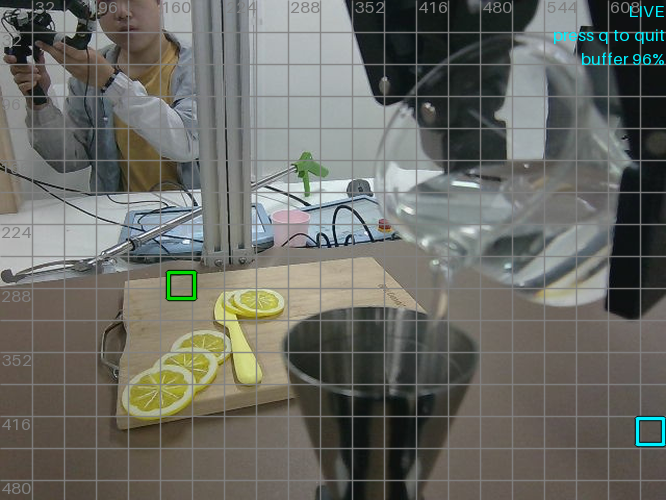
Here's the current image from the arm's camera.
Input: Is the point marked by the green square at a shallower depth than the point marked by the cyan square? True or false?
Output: False.
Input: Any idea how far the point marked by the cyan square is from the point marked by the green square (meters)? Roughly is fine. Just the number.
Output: 0.50
